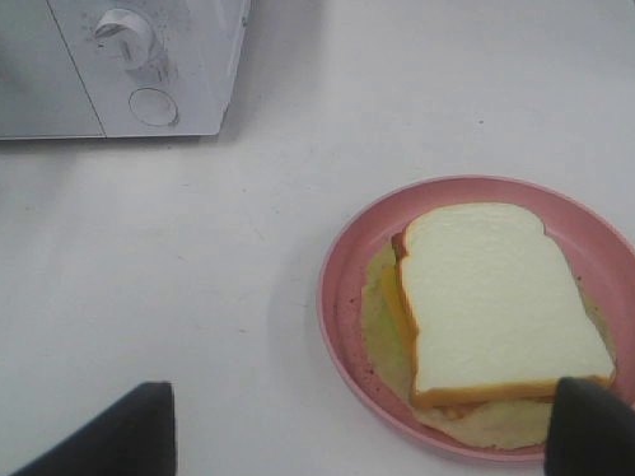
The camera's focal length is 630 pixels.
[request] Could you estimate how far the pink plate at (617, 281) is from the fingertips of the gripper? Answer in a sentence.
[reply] From the end effector fingertips to the pink plate at (617, 281) it is 34.0 cm.
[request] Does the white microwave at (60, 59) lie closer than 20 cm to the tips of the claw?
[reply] No.
